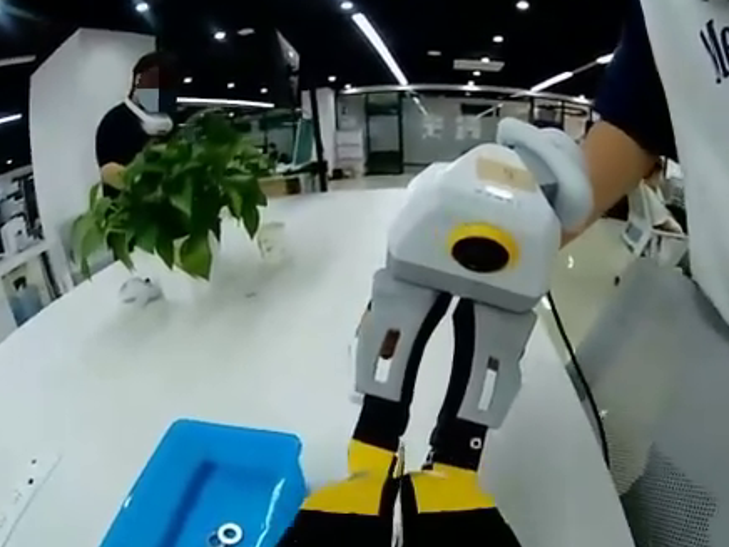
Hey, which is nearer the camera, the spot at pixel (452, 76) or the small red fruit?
not in this picture

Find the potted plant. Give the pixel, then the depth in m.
(179, 196), 0.46 metres

